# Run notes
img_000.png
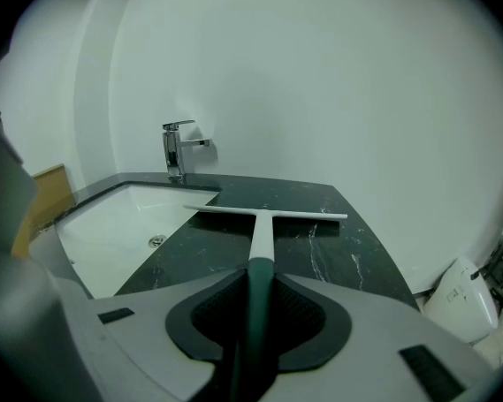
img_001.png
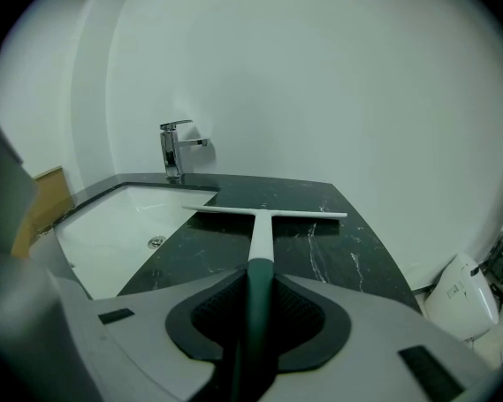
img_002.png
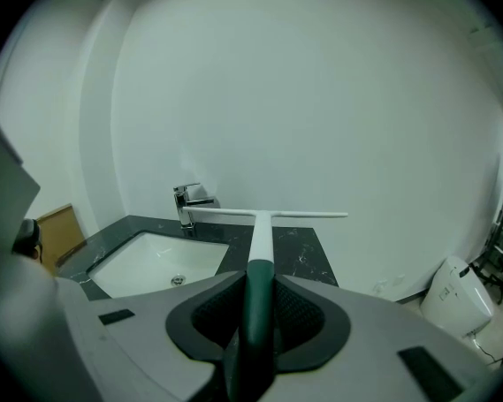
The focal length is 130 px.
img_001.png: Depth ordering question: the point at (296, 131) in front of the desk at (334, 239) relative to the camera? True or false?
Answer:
False
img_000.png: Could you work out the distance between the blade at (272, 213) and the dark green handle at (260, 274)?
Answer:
Around 9.0cm
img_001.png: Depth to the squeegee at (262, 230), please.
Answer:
Around 14.0cm
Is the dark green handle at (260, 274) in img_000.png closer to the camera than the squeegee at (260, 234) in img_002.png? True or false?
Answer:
True
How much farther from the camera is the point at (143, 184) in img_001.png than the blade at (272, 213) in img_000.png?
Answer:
21.0cm
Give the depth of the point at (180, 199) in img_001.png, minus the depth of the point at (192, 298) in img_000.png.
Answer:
29.1cm
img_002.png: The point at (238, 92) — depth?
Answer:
Around 37.8cm
